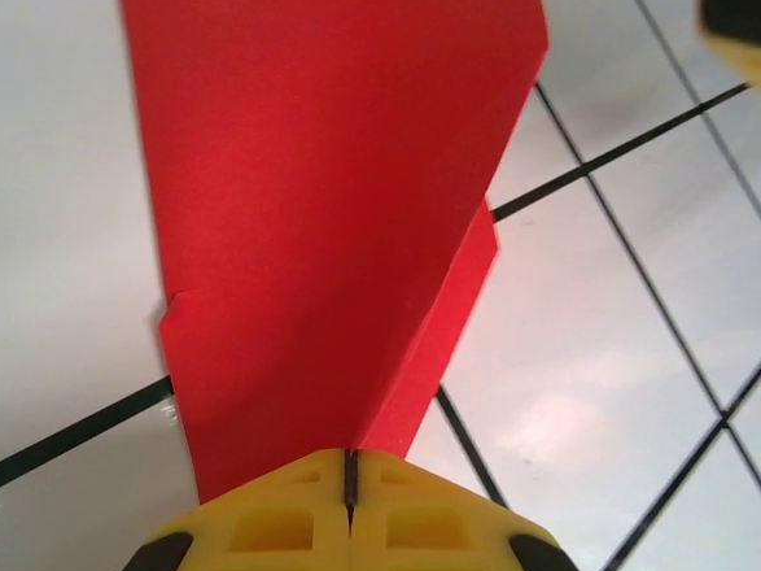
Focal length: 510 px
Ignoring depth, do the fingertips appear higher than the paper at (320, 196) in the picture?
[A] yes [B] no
[B] no
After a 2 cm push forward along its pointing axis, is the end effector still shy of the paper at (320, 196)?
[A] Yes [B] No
[A] Yes
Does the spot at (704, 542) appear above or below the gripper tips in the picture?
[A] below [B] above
[A] below
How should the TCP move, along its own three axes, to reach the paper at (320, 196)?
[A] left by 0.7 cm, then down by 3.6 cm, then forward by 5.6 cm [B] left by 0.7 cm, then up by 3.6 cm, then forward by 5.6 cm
[B] left by 0.7 cm, then up by 3.6 cm, then forward by 5.6 cm
